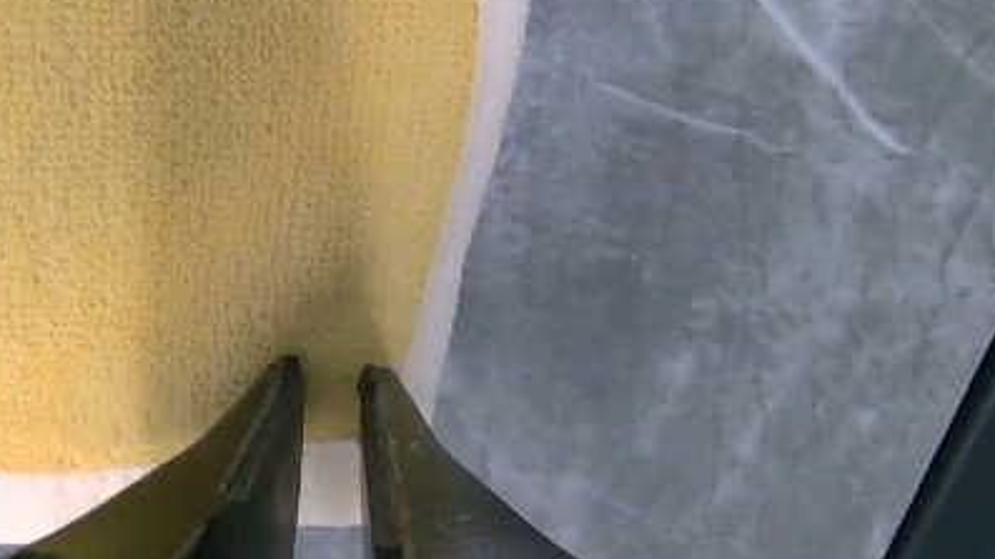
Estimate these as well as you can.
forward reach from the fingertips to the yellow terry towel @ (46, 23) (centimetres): 2.1
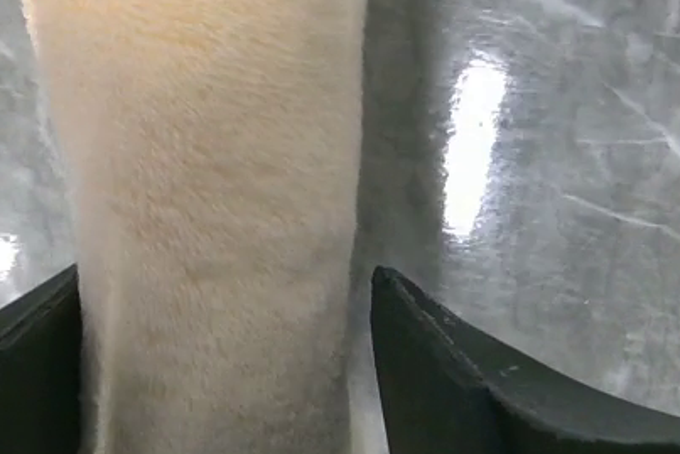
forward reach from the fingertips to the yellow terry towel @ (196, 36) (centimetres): 0.5
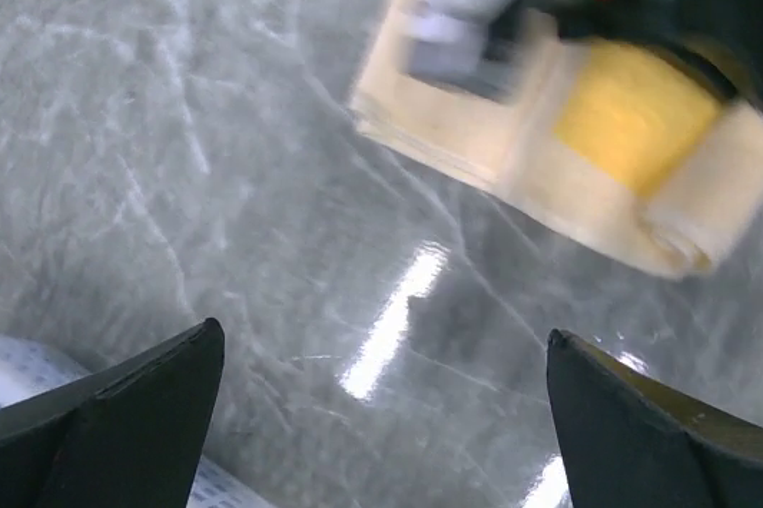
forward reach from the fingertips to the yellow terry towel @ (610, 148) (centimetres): 12.7
